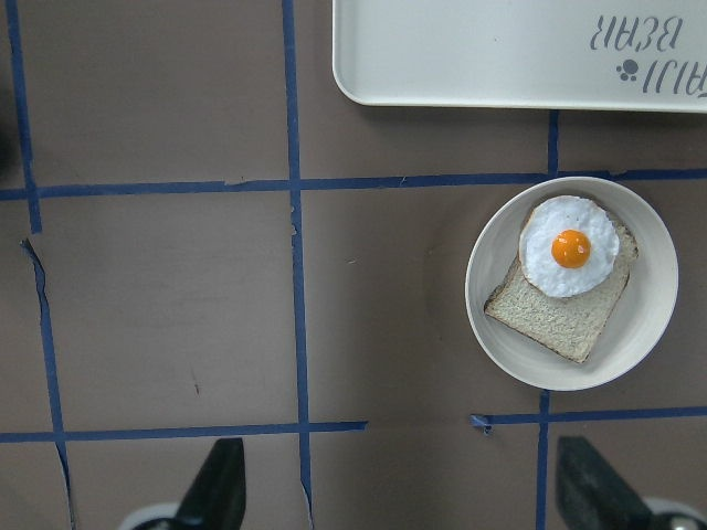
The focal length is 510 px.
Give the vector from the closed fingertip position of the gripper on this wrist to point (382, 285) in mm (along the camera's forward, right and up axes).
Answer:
(332, 13, 40)

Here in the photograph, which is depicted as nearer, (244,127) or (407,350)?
(244,127)

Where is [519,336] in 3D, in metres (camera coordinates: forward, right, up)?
(0.493, 0.157, -0.067)

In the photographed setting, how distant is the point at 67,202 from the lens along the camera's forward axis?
1.553 ft

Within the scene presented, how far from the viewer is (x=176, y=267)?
0.485 metres

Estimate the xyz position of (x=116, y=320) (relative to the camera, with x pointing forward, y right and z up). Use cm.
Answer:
(49.1, -23.0, -5.1)

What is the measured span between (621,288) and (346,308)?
0.260 metres

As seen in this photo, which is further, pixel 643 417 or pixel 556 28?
pixel 643 417

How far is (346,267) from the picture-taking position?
489mm

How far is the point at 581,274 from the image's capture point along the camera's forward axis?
467 millimetres

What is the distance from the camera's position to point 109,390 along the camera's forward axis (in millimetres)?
500

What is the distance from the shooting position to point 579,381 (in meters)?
0.490

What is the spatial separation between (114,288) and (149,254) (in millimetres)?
48

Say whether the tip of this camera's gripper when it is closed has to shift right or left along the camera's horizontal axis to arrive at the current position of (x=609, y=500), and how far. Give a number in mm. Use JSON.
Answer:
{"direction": "right", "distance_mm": 44}

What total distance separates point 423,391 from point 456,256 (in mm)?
138

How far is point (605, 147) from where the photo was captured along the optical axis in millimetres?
480

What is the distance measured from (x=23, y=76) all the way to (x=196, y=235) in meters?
0.206

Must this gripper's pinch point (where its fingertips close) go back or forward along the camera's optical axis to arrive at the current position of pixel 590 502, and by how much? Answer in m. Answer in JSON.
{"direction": "back", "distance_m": 0.036}

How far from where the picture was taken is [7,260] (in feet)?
1.573

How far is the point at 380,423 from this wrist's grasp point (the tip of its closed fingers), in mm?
366

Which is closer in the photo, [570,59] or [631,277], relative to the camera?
[570,59]

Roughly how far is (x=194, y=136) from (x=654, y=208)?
43.8 centimetres

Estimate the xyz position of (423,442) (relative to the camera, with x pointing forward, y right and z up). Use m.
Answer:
(0.517, 0.068, -0.177)

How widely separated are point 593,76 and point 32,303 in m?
0.565

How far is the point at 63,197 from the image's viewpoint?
0.473 metres
